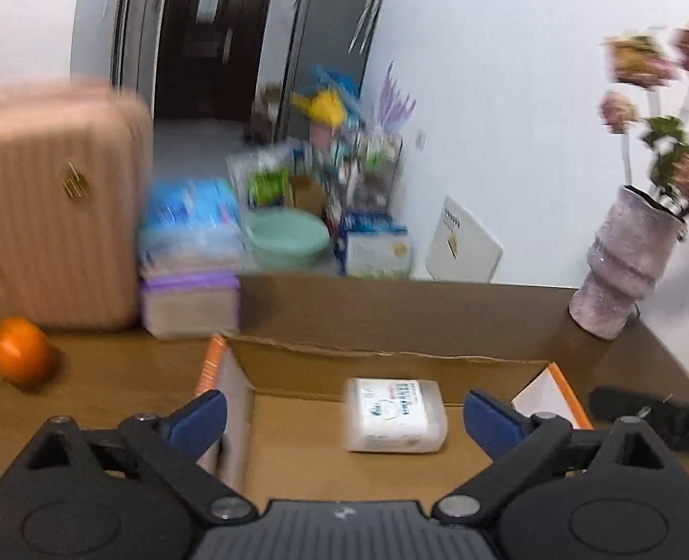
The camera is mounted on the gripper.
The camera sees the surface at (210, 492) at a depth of 6 cm.
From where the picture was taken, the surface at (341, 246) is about 183 cm away.
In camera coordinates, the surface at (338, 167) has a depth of 214 cm.
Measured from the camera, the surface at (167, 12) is 323 cm away.
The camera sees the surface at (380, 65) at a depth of 227 cm.
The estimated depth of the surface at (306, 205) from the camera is 225 cm.
